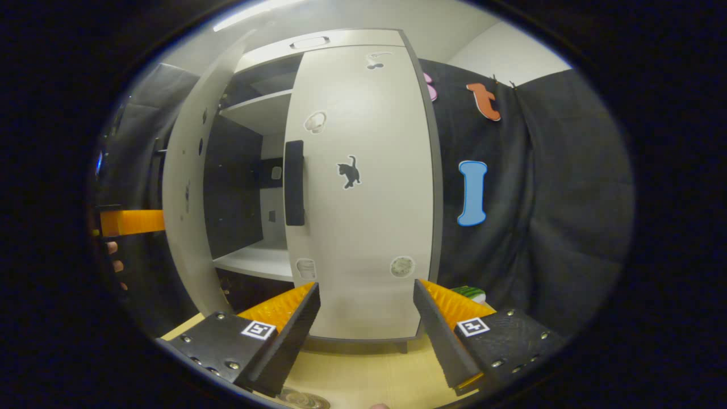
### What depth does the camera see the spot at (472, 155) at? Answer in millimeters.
~612mm

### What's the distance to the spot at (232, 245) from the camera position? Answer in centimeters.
~42.2cm

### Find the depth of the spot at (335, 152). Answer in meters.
~0.277m

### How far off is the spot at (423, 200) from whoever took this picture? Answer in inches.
~11.0in

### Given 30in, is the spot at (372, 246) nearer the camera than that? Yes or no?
yes

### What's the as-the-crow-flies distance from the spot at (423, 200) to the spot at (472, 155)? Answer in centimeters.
~53.3cm

